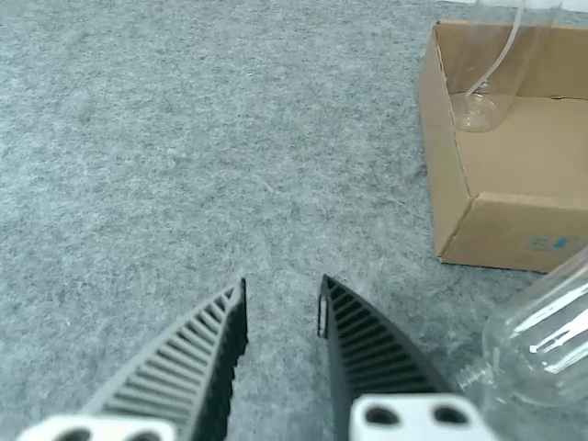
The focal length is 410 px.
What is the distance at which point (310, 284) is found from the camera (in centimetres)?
22.7

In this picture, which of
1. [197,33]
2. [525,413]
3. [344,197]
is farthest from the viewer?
[197,33]

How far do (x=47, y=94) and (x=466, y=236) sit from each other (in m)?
0.326

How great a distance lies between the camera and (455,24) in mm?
288

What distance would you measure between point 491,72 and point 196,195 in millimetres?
230

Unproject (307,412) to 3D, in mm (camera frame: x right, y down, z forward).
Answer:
(6, 85, 190)

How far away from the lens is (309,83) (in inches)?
12.77

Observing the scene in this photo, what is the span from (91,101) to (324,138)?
18.3cm

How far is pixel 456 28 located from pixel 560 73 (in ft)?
0.281

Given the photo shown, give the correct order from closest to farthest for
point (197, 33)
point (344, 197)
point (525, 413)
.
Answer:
point (525, 413)
point (344, 197)
point (197, 33)

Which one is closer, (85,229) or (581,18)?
(85,229)

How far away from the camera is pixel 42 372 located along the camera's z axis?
200 mm

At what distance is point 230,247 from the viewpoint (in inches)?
9.37

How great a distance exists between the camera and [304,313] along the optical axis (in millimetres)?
215

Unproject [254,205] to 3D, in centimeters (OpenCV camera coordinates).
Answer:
(-2.4, -1.4, 25.5)

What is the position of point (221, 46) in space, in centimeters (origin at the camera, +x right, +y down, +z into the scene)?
(-6.1, -15.6, 35.7)

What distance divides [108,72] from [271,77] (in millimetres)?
135

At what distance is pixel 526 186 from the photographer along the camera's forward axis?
0.271 meters

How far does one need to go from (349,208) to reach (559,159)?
0.494ft

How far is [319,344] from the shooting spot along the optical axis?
8.23 inches

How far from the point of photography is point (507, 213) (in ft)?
0.629

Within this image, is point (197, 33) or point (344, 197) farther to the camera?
point (197, 33)
